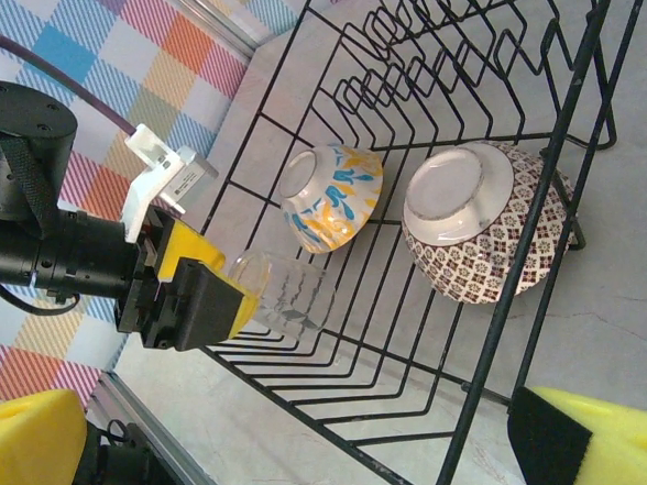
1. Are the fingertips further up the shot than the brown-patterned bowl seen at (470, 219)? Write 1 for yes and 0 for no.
0.
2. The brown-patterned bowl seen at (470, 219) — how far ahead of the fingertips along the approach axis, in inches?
Approx. 6.7 inches.
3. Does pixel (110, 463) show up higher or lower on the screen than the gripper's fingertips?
Lower.
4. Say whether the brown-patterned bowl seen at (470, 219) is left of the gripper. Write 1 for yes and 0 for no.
0
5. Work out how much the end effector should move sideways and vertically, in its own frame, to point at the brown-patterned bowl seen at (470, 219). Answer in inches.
4.1 inches to the right, then 1.0 inches down.
